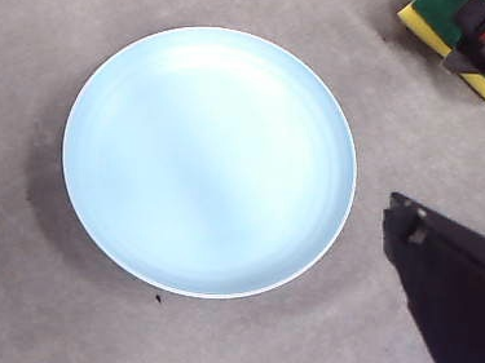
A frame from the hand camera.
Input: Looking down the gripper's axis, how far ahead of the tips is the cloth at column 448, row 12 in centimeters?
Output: 35.9 cm
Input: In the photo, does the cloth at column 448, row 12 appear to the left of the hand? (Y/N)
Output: N
